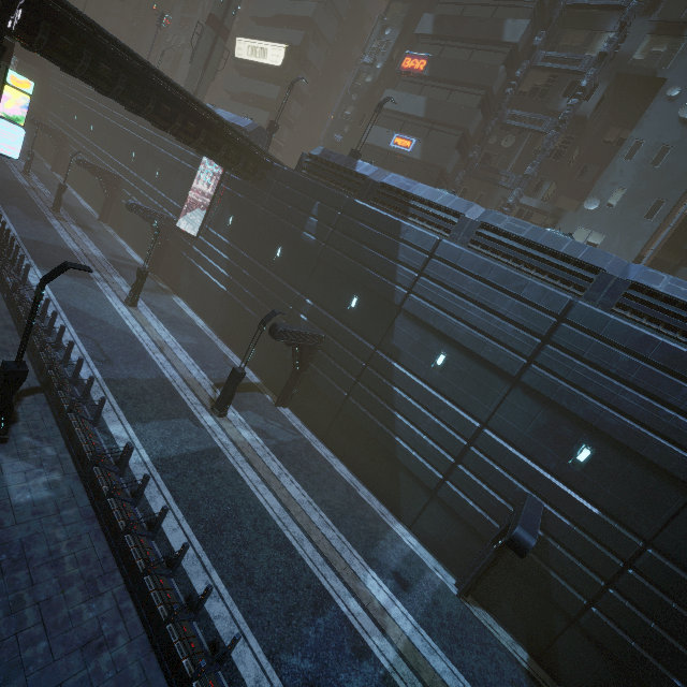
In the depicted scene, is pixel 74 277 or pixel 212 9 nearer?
pixel 74 277

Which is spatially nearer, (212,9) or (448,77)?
(448,77)

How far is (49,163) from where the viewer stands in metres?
46.3

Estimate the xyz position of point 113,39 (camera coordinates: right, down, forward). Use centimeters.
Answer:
(-943, -1246, 1406)

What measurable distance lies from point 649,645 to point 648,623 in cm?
67

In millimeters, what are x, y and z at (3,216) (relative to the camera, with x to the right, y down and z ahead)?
(-23521, -8806, 23781)

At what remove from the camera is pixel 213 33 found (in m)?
33.1

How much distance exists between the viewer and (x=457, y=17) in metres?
26.2

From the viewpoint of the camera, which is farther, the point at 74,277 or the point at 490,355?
the point at 74,277

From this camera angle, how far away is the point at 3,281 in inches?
630

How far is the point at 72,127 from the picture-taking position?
142 feet

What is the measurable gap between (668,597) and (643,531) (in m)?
1.89

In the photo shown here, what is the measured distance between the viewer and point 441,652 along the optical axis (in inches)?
432

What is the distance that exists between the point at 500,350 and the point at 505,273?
3.17 metres

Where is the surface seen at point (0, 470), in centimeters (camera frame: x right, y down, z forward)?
(-913, 339, 915)

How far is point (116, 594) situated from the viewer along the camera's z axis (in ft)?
26.3

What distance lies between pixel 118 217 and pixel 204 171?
46.3ft

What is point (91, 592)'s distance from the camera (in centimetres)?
784

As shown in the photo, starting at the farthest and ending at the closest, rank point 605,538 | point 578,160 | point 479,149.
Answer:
point 578,160, point 479,149, point 605,538

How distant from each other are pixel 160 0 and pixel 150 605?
88944mm

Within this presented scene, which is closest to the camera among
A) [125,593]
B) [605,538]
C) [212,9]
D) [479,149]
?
[125,593]

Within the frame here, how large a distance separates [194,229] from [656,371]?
2807 cm

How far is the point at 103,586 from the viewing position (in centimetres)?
804
